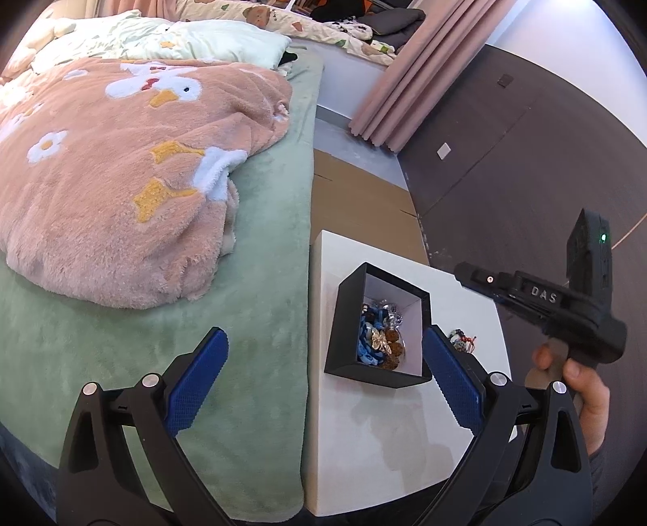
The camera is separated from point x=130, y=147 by eighteen centimetres.
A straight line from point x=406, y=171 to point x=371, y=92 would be sixty-one centimetres long.
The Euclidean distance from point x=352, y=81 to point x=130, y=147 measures one hundred sixty-three centimetres.
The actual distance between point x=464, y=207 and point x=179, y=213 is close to one hundred twenty-two centimetres.
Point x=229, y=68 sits thirty-four centimetres from the camera.
